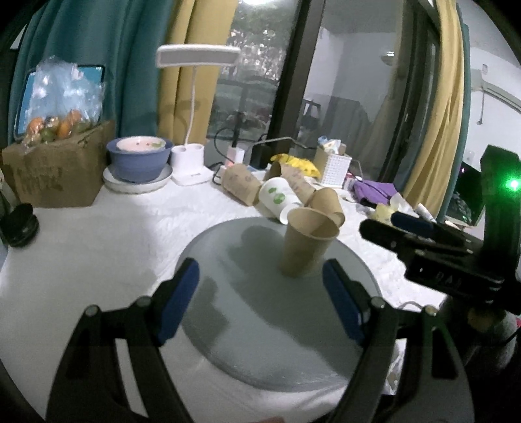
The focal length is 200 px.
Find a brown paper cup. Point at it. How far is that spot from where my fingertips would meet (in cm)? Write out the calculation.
Where the fingertips would meet: pixel (259, 262), depth ≈ 13.1 cm
Brown paper cup: pixel (301, 243), depth ≈ 23.2 cm
Forward = object depth − fingertip depth = 23.2 − 13.1 = 10.1 cm
Right of the fingertips ≈ 5.0 cm
Down from the fingertips ≈ 0.4 cm
Distance = √(forward² + right² + down²) = √(10.1² + 5.0² + 0.4²) = 11.3 cm
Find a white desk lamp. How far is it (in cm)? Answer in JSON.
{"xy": [187, 159], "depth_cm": 46.0}
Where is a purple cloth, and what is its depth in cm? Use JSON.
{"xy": [375, 193], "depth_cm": 59.4}
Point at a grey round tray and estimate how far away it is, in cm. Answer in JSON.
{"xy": [270, 329], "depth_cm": 19.3}
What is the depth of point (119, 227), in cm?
26.7
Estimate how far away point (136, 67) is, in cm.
30.9
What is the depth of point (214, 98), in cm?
55.5
